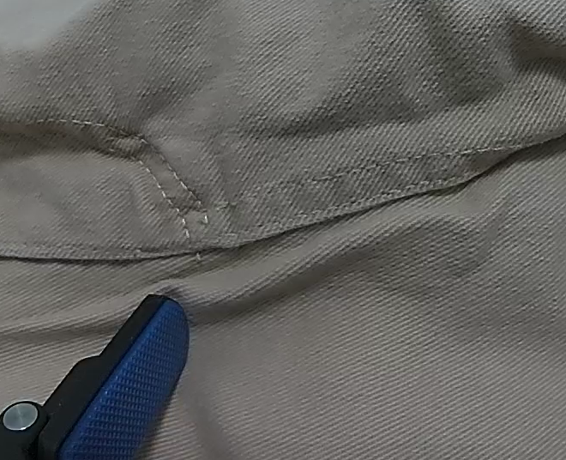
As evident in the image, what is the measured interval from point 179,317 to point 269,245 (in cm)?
2.2

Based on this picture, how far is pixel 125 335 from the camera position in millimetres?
85

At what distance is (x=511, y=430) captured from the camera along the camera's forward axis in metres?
0.075

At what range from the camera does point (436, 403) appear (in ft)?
0.263

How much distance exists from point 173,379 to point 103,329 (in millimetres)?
18

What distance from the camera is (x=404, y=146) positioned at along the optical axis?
0.320ft

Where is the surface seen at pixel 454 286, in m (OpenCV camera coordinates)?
(0.029, 0.010, 0.088)

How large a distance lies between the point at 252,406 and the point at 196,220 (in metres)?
0.037

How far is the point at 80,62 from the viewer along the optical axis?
0.104 metres

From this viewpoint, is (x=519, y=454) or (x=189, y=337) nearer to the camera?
(x=519, y=454)

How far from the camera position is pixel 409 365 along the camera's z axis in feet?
0.276

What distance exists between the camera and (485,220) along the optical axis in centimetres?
9.1

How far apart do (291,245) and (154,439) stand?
45 mm

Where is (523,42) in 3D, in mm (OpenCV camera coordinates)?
(43, -34, 85)

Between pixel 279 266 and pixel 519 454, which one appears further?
pixel 279 266

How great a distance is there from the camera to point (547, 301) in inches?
3.23

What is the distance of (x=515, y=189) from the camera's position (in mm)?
92

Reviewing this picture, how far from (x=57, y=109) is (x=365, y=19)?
2.70 inches

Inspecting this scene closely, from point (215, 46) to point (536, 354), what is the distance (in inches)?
3.31

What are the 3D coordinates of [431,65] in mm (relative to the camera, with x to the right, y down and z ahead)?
(27, -30, 90)

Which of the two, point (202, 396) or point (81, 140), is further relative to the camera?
point (81, 140)
